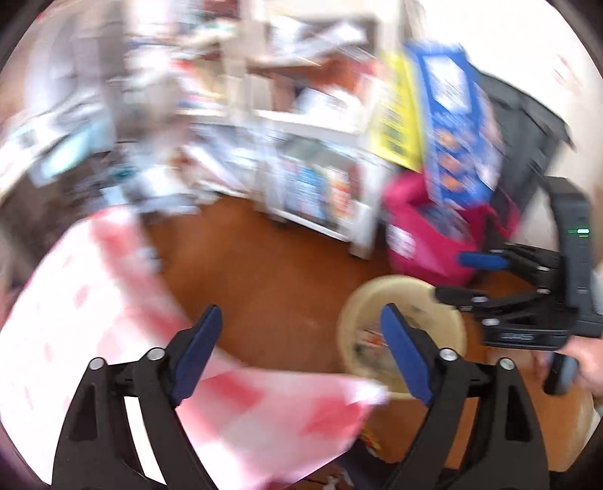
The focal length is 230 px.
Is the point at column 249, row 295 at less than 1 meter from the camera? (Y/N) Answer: Y.
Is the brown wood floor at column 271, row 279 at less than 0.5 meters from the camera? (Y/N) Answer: N.
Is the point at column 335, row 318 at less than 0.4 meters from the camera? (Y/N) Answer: N.
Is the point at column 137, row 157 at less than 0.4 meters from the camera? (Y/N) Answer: N.
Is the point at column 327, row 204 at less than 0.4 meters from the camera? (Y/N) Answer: N.
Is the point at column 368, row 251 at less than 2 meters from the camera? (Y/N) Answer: Y.
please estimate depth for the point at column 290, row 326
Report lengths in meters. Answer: The camera is 0.576 meters from the point at column 290, row 326.
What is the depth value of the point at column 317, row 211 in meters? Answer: It's roughly 0.693 meters from the lens.
